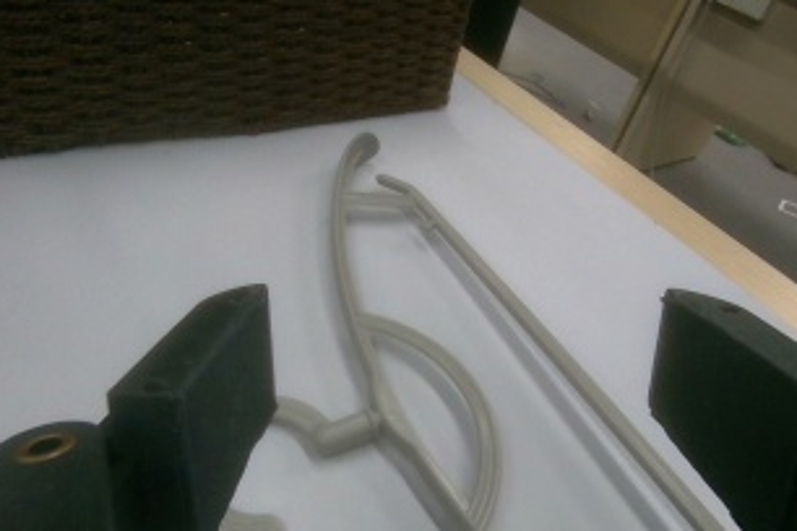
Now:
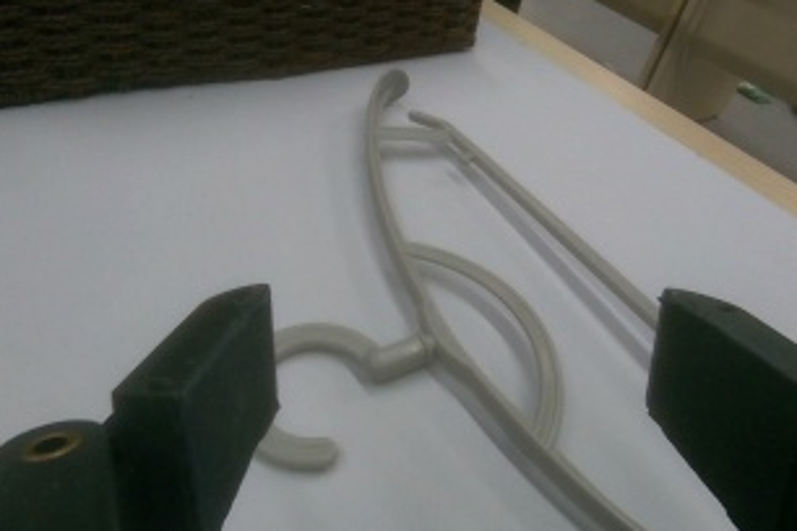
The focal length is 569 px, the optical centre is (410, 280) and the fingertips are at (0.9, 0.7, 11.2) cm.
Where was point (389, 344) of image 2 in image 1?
[338, 419]
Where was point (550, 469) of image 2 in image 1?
out of view
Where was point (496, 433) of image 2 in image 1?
[436, 512]
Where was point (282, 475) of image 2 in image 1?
out of view
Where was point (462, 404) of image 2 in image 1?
[405, 481]
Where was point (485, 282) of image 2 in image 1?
[435, 356]
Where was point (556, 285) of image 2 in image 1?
[505, 359]
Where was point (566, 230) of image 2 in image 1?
[519, 303]
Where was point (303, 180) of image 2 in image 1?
[269, 244]
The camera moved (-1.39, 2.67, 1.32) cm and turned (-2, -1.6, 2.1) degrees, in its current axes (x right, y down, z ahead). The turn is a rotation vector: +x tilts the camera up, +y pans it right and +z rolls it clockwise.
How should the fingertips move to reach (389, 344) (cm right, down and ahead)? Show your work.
In image 1: (338, 419)
Lens distortion: small
Corrected for the turn = (338, 419) rotated by (2, 1.6, -2.1) degrees = (359, 400)
Disparity in y = 400 - 344 = 56 px
Pixels from centre = 400 - 280 = 120 px
Depth = (focal length * move down - pixels from centre * move ahead) / disparity = (569 * 2.67 - 120 * 1.32) / 56 = (1519.23 - 158.4) / 56 = 1360.83 / 56 = 24.3 cm
Right of the camera = (x - centre x) * depth / focal length = (389 - 410) * 24.3 / 569 = -0.9 cm
Down from the camera = (y - centre y) * depth / focal length = (344 - 280) * 24.3 / 569 = 2.7 cm
From the fingertips = (right, down, depth) - fingertips = (-0.9, 2.7, 24.3) - (0.9, 0.7, 11.2) = (-1.8, 2.0, 13.1) cm
Between the fingers? no
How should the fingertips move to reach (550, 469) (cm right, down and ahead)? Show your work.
In image 1: out of view, so can't triangulate
Depth: about 21.2 cm
Right of the camera = (x - centre x) * depth / focal length = (550 - 410) * 21.2 / 569 = 5.2 cm
Down from the camera = (y - centre y) * depth / focal length = (469 - 280) * 21.2 / 569 = 7.0 cm
From the fingertips = (right, down, depth) - fingertips = (5.2, 7.0, 21.2) - (0.9, 0.7, 11.2) = (4.3, 6.3, 10.0) cm
Between the fingers? no
